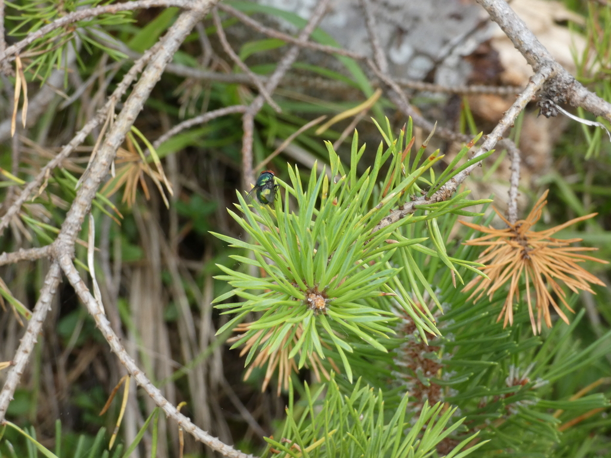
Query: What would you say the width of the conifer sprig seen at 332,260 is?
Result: Around 65 mm
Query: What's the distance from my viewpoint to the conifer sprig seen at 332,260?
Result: Around 173 mm
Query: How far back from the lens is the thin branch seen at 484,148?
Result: Around 182 mm
